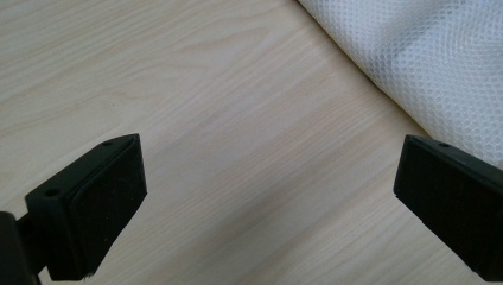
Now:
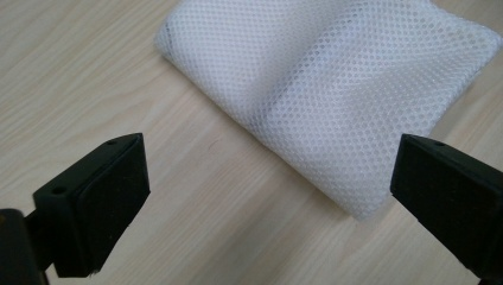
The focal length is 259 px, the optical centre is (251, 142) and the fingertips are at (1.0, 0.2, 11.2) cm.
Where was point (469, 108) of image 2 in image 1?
out of view
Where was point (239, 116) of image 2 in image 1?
[359, 56]
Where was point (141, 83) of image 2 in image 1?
[260, 11]
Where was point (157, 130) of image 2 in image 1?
[271, 55]
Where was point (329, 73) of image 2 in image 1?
[470, 24]
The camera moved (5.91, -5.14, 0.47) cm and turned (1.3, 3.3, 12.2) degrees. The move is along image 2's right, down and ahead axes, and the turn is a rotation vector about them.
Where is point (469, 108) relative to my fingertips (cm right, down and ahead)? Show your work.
Same point in image 1: out of view, so can't triangulate
Depth by eye: about 19.1 cm
Right of the camera: about 16.3 cm
Down from the camera: about -2.5 cm
From the fingertips = (right, down, depth) - fingertips = (16.3, -2.5, 19.1) - (1.0, 0.2, 11.2) = (15.3, -2.7, 7.9) cm
Would closing now pinch that exact spot? no
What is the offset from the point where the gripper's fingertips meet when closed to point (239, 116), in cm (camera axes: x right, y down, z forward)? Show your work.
Same point in image 1: (359, 56)
Lens distortion: small
With the camera's turn undone = (359, 56) rotated by (-1.3, -3.3, -12.2) degrees = (322, 45)
Shift in x = 322 - 239 = 83 px
Pixels from centre = 322 - 251 = 71 px
Depth = (focal length * move right - pixels from centre * move ahead) / shift = (259 * 5.91 - 71 * 0.47) / 83 = (1530.69 - 33.37) / 83 = 1497.32 / 83 = 18.0 cm
Right of the camera = (x - centre x) * depth / focal length = (239 - 251) * 18.0 / 259 = -0.8 cm
Down from the camera = (y - centre y) * depth / focal length = (116 - 142) * 18.0 / 259 = -1.8 cm
From the fingertips = (right, down, depth) - fingertips = (-0.8, -1.8, 18.0) - (1.0, 0.2, 11.2) = (-1.8, -2.0, 6.8) cm
Would closing now pinch that exact spot? no
